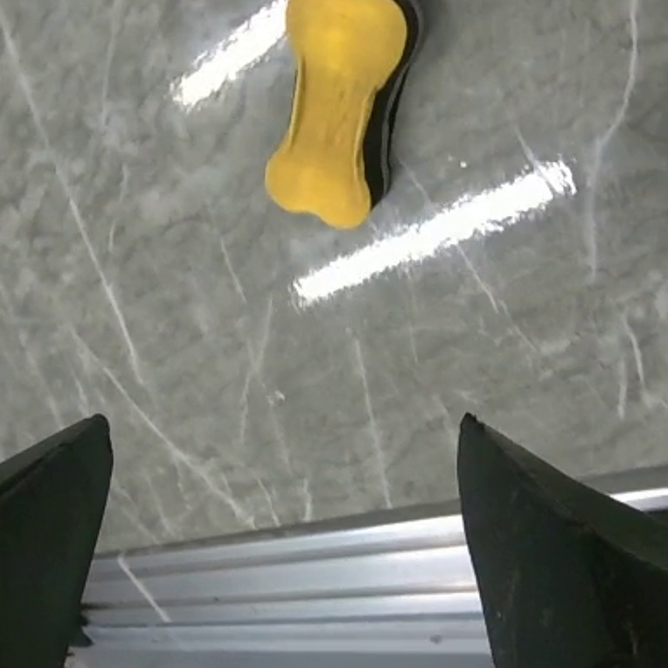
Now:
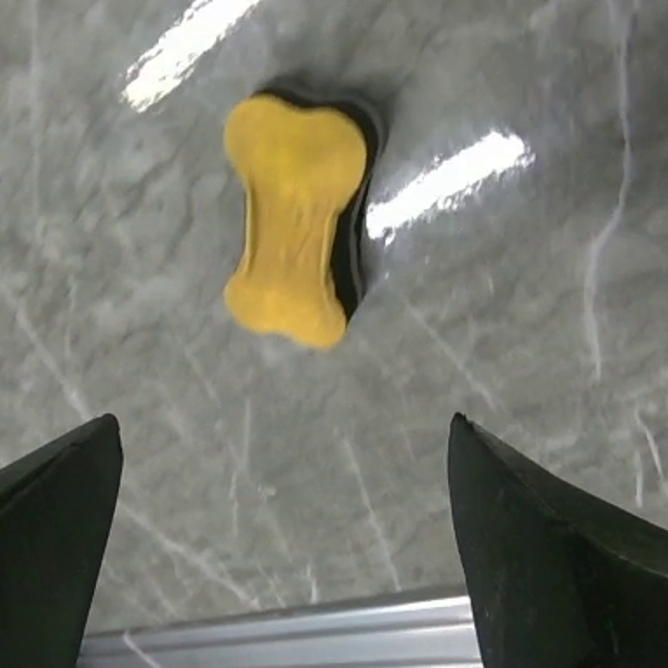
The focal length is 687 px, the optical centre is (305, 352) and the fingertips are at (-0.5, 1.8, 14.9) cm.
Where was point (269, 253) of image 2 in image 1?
[310, 130]
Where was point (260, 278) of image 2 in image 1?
[300, 154]
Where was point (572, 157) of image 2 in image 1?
[586, 58]
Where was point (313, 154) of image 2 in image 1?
[360, 33]
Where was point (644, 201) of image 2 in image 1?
[645, 102]
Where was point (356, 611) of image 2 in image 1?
[346, 531]
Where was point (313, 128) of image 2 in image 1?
[362, 9]
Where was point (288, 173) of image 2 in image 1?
[336, 51]
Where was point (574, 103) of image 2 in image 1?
[592, 6]
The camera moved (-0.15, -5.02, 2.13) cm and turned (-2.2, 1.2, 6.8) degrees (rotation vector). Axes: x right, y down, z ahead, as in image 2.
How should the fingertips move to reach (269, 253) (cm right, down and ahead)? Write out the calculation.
Match in image 1: (310, 130)
Lens distortion: small
Corrected for the turn = (310, 130) rotated by (2.2, -1.2, -6.8) degrees = (267, 102)
Parallax in y = 102 - 253 = -151 px
Pixels from centre = 102 - 352 = -250 px
Depth = (focal length * move down - pixels from centre * move ahead) / parallax = (687 * (-5.02) - (-250) * 2.13) / (-151) = (-3448.74 - (-532.5)) / (-151) = -2916.24 / (-151) = 19.3 cm
Right of the camera = (x - centre x) * depth / focal length = (269 - 305) * 19.3 / 687 = -1.0 cm
Down from the camera = (y - centre y) * depth / focal length = (253 - 352) * 19.3 / 687 = -2.8 cm
Offset = (right, down, depth) - fingertips = (-1.0, -2.8, 19.3) - (-0.5, 1.8, 14.9) = (-0.5, -4.6, 4.4) cm
Between the fingers? no
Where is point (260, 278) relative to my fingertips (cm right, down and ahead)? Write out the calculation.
Match in image 1: (300, 154)
Lens distortion: small
Corrected for the turn = (300, 154) rotated by (2.2, -1.2, -6.8) degrees = (260, 128)
Parallax in y = 128 - 278 = -150 px
Pixels from centre = 128 - 352 = -224 px
Depth = (focal length * move down - pixels from centre * move ahead) / parallax = (687 * (-5.02) - (-224) * 2.13) / (-150) = (-3448.74 - (-477.12)) / (-150) = -2971.62 / (-150) = 19.8 cm
Right of the camera = (x - centre x) * depth / focal length = (260 - 305) * 19.8 / 687 = -1.3 cm
Down from the camera = (y - centre y) * depth / focal length = (278 - 352) * 19.8 / 687 = -2.1 cm
Offset = (right, down, depth) - fingertips = (-1.3, -2.1, 19.8) - (-0.5, 1.8, 14.9) = (-0.8, -3.9, 4.9) cm
Between the fingers? no
